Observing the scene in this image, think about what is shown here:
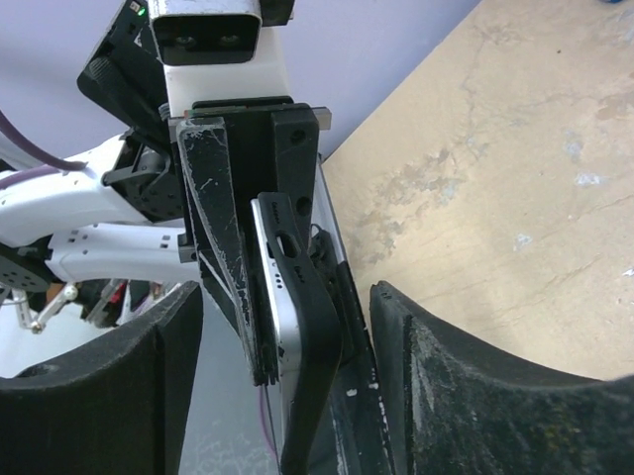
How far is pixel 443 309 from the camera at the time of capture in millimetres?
411

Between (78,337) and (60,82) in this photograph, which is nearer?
(60,82)

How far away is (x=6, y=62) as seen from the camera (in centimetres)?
55.6

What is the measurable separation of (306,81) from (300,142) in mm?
477

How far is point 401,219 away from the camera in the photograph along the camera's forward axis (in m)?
0.505

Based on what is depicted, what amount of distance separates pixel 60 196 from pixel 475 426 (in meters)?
0.373

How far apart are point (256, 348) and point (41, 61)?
1.916 feet

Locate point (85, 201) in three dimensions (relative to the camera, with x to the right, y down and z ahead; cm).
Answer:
(-19.0, -3.0, 34.1)

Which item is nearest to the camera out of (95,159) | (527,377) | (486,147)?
(527,377)

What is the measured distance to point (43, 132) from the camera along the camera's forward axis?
63.4 centimetres

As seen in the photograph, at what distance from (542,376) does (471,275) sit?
35.2 centimetres

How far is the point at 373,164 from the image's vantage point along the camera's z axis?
0.591 m

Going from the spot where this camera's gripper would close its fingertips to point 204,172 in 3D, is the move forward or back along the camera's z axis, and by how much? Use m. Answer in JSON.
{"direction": "forward", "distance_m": 0.040}

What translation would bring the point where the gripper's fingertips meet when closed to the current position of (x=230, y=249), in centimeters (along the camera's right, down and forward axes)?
(-3.0, -1.2, 4.8)

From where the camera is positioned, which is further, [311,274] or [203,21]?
[203,21]

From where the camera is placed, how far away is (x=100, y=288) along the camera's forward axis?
1580mm

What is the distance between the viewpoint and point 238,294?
0.197m

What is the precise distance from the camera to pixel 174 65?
190 mm

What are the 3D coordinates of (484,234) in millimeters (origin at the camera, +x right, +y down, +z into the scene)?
(156, -3, 412)

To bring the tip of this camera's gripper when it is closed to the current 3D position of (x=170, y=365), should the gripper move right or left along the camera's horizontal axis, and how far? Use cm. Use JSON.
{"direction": "left", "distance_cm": 2.4}

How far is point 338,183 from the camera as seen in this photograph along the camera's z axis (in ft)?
2.097

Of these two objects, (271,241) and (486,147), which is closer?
(271,241)

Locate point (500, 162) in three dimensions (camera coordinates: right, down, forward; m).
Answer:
(0.179, -0.073, 0.433)

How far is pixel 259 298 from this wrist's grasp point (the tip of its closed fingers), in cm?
4.9

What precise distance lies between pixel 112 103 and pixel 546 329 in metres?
0.342

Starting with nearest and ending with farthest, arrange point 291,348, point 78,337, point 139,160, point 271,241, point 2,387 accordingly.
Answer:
point 2,387 → point 291,348 → point 271,241 → point 139,160 → point 78,337

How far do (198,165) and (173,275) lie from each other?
0.296 metres
